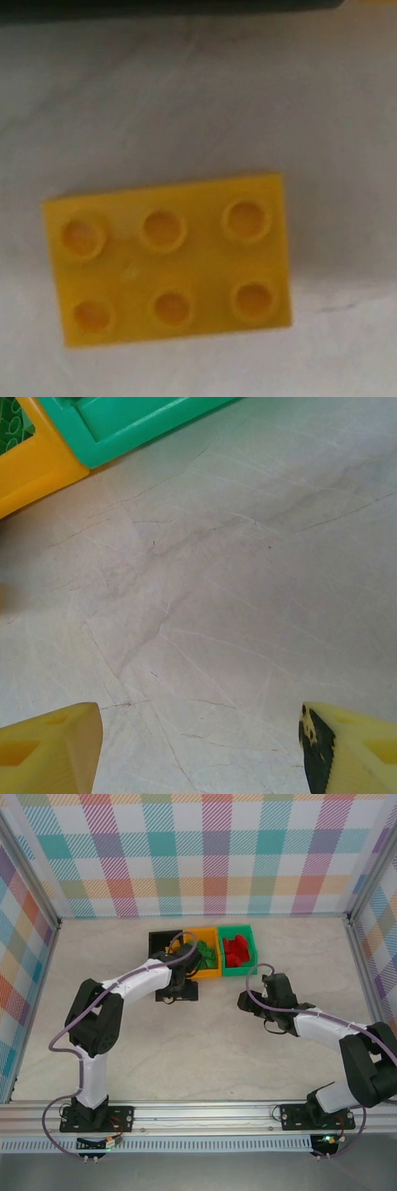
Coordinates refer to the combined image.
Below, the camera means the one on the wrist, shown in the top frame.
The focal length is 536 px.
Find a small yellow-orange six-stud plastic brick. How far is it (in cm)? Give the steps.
Pixel: (167, 260)
Opposite edges: (54, 273), (288, 249)
Size in pixels = √((288 − 54)² + (273 − 249)²) = 235 px
Physical size ≈ 4.8 cm
Depth = focal length × physical size ÷ size in pixels = 536 × 4.8 ÷ 235 = 10.9 cm
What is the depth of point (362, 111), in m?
0.119
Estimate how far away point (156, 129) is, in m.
0.121
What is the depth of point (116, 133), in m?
0.121
